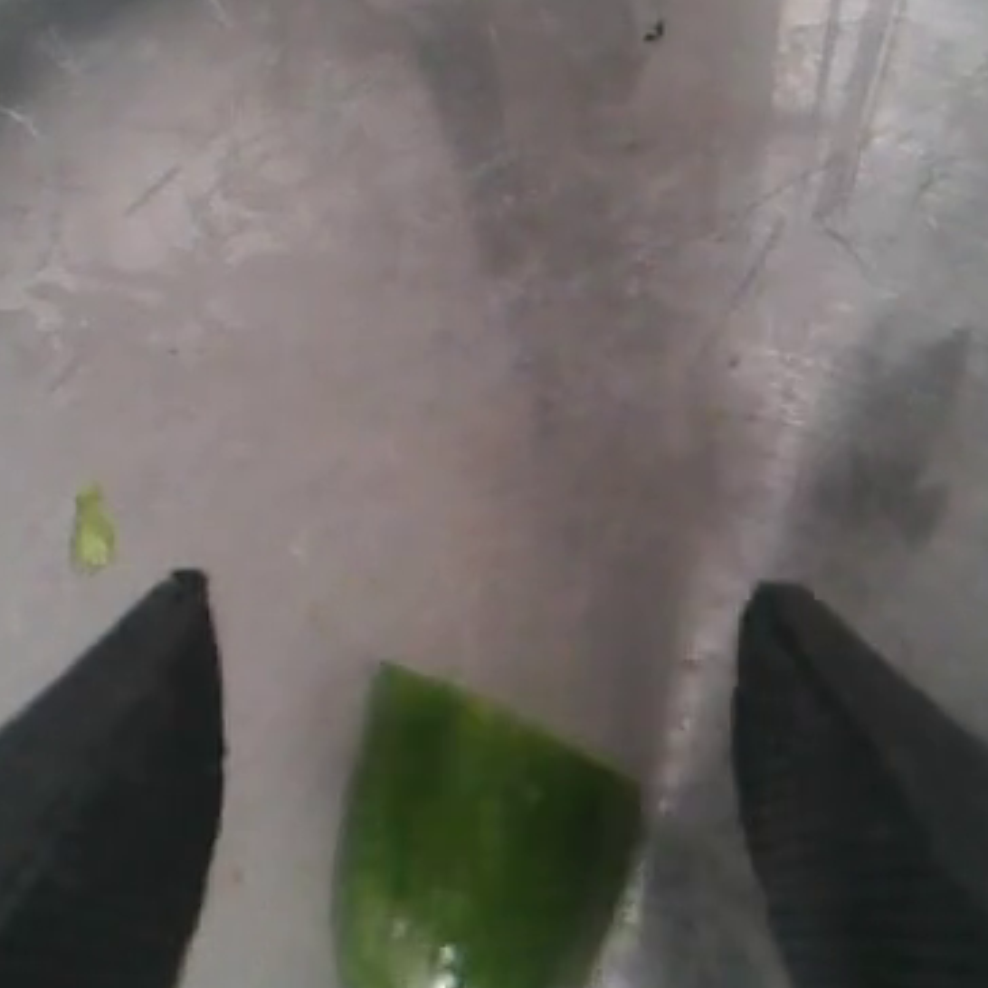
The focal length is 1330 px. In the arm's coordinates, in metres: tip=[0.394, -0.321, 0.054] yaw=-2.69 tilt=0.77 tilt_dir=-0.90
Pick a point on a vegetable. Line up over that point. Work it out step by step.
Vegetable: at (484, 861)
Going straight down, the gripper lands at: (518, 702)
Offset right in the picture ≈ -0.003 m
Offset up in the picture ≈ -0.015 m
Picture right, in the arm's axes = (cos(yaw), sin(yaw)) = (cos(-2.69), sin(-2.69)) = (-0.900, -0.436)
Picture up, in the arm's axes = (-sin(yaw), cos(yaw)) = (0.436, -0.900)
Move = offset right × picture right + offset up × picture up = -0.003 × (-0.900, -0.436) + (-0.015) × (0.436, -0.900) = (-0.004, 0.015) m
Target = tip + move = (0.394, -0.321) + (-0.004, 0.015) = (0.390, -0.306) m
Length of the move = √((-0.004)² + 0.015²) = 0.016 m
Lined up before moving (within 0.02 m)? 0.016 < 0.02, so yes
